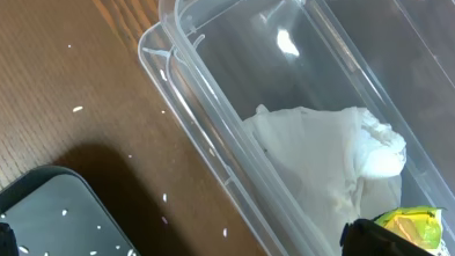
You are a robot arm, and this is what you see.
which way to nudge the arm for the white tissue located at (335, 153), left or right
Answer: right
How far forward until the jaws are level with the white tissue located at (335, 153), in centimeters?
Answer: about 14.3 centimeters
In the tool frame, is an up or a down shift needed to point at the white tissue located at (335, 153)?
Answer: down
